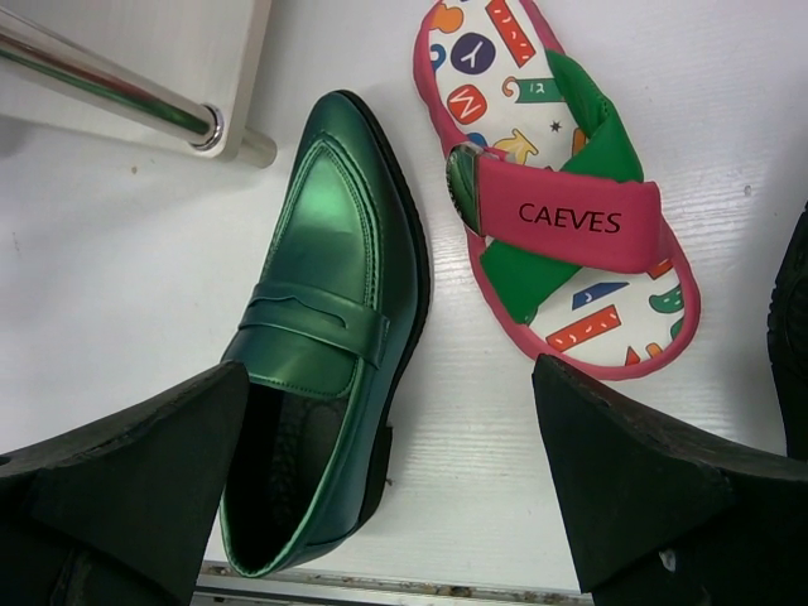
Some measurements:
**Suppose someone rolled the flip-flop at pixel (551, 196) directly at the glossy dark green loafer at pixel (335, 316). Would it head toward the left or right of the photo?
A) left B) right**
A

**Suppose the flip-flop and the glossy dark green loafer trade spots. Would the flip-flop then be the one farther right in the image?
A) yes B) no**
B

